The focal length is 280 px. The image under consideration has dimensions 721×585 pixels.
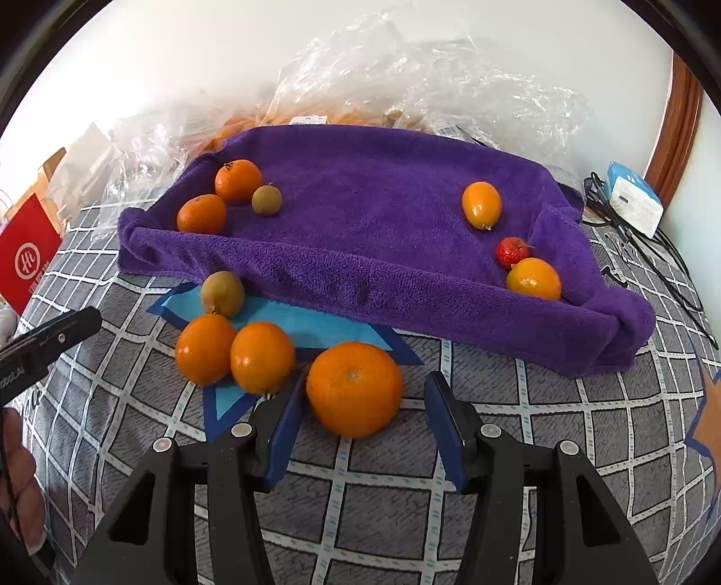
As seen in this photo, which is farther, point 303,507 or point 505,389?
point 505,389

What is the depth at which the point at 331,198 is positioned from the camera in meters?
0.211

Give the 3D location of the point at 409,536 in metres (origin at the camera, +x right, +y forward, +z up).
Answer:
(0.018, 0.083, -0.093)

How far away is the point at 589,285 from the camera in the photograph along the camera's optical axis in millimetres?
128

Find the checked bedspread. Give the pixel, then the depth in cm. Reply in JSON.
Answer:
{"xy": [361, 486], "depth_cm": 9.8}

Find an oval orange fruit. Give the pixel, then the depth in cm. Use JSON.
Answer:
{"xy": [481, 205], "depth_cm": 17.8}

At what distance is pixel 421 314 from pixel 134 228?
206 millimetres

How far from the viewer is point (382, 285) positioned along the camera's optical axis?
0.408 feet

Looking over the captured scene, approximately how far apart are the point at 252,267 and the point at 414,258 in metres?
0.097

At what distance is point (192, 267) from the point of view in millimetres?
152

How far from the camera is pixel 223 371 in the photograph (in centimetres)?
11.5

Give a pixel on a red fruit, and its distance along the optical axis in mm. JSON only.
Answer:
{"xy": [512, 251], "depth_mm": 156}

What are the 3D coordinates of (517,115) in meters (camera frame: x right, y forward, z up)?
(0.197, 0.258, 0.250)

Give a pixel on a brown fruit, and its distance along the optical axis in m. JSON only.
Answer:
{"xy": [222, 294], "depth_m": 0.133}

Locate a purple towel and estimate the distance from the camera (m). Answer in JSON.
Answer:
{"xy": [361, 203], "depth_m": 0.206}

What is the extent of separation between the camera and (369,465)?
0.103 m

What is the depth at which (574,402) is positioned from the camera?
0.113m

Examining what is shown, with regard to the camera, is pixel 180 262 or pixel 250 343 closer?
pixel 250 343

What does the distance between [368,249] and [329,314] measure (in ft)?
0.172

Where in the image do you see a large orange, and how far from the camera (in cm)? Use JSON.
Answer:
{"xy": [355, 389], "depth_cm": 9.9}

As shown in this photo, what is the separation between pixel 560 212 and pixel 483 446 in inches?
7.38

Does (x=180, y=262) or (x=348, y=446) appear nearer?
(x=348, y=446)

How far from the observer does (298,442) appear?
0.108 m
